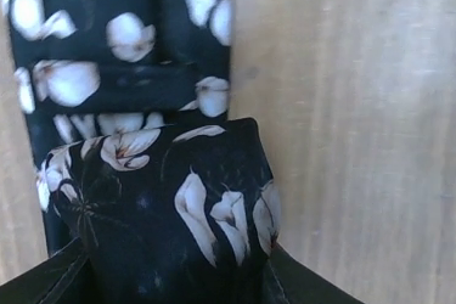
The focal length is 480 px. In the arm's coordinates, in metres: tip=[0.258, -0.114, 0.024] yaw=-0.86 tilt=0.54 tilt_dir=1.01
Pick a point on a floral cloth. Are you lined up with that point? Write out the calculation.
Floral cloth: pixel (170, 207)
Going straight down, the gripper lands at: (179, 229)
Offset right in the picture ≈ 0.008 m
Offset up in the picture ≈ 0.028 m
Picture right, in the arm's axes = (cos(yaw), sin(yaw)) = (cos(-0.86), sin(-0.86)) = (0.652, -0.758)
Picture up, in the arm's axes = (-sin(yaw), cos(yaw)) = (0.758, 0.652)
Move = offset right × picture right + offset up × picture up = 0.008 × (0.652, -0.758) + 0.028 × (0.758, 0.652) = (0.026, 0.012) m
Goal = tip + move = (0.258, -0.114) + (0.026, 0.012) = (0.284, -0.102) m
Distance to move = √(0.026² + 0.012²) = 0.029 m
Lined up (within 0.02 m)? 0.029 ≥ 0.02, so no
